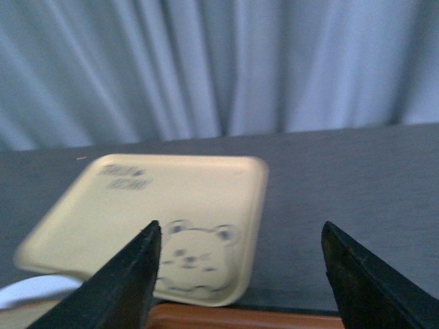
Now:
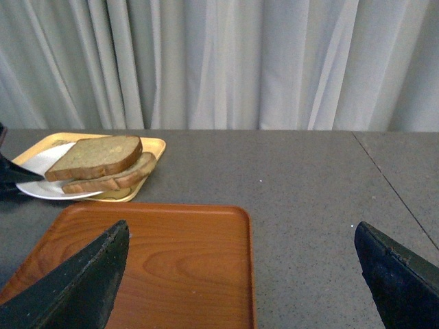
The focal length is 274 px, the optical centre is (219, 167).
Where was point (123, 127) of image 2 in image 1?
[190, 137]
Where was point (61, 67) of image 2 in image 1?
[96, 62]
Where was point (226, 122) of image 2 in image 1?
[346, 117]
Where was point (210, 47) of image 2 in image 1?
out of view
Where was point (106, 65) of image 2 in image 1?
[160, 51]
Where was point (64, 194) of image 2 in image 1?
hidden
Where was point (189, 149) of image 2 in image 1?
[301, 170]
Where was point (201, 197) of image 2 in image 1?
hidden
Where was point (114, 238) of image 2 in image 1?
on the gripper
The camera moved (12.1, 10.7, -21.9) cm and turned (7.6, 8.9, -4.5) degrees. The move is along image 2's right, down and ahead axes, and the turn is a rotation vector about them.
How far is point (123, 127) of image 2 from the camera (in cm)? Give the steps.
Same point in image 1: (190, 137)
Lens distortion: small
With the camera's turn undone = (190, 137) rotated by (-7.6, -8.9, 4.5) degrees = (147, 169)
Shift in y = 169 − 127 = 42 px
Pixels from centre = 169 − 167 = 2 px
Depth = (focal length × move down − pixels from centre × move ahead) / shift = (274 × 10.7 − 2 × (-21.9)) / 42 = (2931.8 − (-43.8)) / 42 = 2975.6 / 42 = 70.8 cm
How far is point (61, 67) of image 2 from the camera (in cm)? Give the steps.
Same point in image 1: (96, 62)
Lens distortion: small
With the camera's turn undone = (96, 62) rotated by (-7.6, -8.9, 4.5) degrees = (56, 84)
Shift in y = 84 − 67 = 17 px
Pixels from centre = 84 − 167 = -83 px
Depth = (focal length × move down − pixels from centre × move ahead) / shift = (274 × 10.7 − (-83) × (-21.9)) / 17 = (2931.8 − 1817.7) / 17 = 1114.1 / 17 = 65.5 cm
